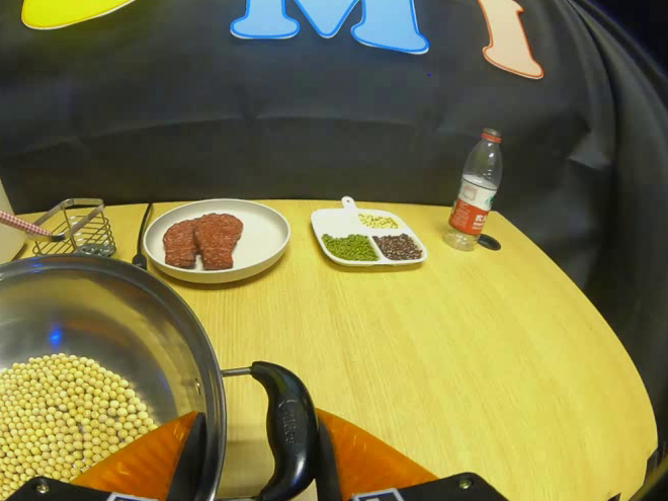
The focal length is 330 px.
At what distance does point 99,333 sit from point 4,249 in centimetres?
32.6

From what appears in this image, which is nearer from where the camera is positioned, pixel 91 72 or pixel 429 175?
pixel 91 72

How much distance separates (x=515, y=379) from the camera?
1.013 ft

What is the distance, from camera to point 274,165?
22.12 inches

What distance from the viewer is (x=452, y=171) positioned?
0.64 metres

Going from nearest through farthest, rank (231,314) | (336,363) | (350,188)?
1. (336,363)
2. (231,314)
3. (350,188)

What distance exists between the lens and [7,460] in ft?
0.25

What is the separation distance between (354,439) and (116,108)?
60.9 centimetres

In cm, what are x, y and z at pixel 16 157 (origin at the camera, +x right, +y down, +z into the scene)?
(-59.8, -24.4, 38.4)

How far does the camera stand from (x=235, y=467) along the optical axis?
18.8 cm

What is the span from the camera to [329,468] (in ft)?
0.27

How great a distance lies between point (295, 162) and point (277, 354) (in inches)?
15.81

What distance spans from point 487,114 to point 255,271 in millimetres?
594

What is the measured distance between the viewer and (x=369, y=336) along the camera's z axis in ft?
1.12

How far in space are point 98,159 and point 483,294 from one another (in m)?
0.69

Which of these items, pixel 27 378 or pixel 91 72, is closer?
pixel 27 378

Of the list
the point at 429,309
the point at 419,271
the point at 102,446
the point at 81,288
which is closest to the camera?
the point at 102,446

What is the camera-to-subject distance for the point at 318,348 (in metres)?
0.32

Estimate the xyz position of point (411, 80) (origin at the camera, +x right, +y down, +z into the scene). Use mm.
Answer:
(167, -356, 520)

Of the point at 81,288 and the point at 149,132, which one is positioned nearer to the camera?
the point at 81,288

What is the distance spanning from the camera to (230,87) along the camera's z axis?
1.524 ft

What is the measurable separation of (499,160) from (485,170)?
37mm

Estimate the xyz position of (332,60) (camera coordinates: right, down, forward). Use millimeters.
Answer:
(24, -374, 477)
